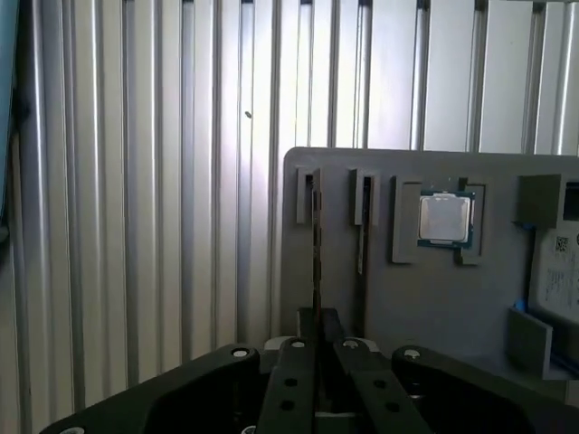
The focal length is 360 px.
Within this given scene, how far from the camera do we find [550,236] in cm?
22.6

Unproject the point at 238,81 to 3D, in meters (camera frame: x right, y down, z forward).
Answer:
(-0.035, -0.095, 0.243)

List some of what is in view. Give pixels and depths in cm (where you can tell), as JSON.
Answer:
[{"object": "ram", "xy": [317, 245]}, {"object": "processor chip", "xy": [445, 219], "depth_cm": 23.6}, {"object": "grey parts fixture", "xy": [434, 298], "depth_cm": 24.9}, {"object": "labelled drive", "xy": [557, 270], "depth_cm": 22.0}]

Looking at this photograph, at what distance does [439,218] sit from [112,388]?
262mm

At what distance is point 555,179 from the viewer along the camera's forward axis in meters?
0.21

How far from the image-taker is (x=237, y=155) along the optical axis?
0.25 m

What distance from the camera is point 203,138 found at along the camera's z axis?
246 mm

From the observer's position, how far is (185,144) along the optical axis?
0.25m

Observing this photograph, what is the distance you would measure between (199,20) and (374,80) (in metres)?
0.12

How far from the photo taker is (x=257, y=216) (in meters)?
0.25

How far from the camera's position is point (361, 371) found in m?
0.10

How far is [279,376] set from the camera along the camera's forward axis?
0.10 metres

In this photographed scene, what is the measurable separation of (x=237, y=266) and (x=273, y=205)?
0.164ft

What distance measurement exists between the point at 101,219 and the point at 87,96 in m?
0.09

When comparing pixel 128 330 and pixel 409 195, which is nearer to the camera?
pixel 409 195

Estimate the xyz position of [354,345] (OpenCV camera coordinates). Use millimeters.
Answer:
(22, 43, 122)
